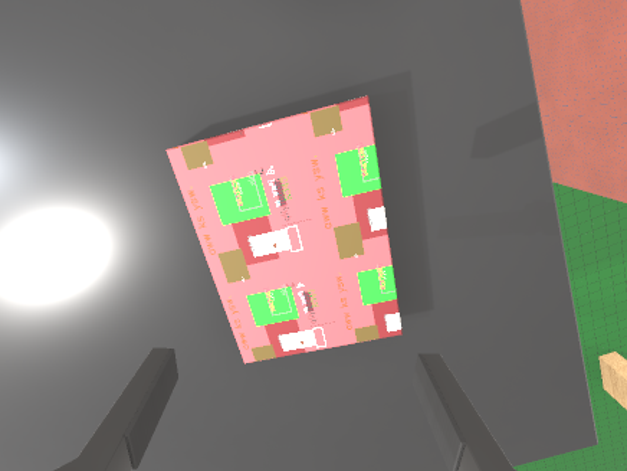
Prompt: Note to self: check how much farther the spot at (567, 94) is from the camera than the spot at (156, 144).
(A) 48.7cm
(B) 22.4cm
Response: A

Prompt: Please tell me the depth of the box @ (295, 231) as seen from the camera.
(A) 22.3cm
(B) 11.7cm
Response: A

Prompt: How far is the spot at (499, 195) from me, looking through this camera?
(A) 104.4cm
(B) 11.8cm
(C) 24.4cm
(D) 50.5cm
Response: C

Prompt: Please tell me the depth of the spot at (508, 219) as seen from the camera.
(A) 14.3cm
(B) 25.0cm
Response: B

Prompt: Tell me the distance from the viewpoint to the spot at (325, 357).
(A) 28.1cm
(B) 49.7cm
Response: A

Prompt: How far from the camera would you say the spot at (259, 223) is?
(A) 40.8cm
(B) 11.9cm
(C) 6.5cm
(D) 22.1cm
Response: D

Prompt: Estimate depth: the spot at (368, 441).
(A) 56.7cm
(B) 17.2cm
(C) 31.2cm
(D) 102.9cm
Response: C

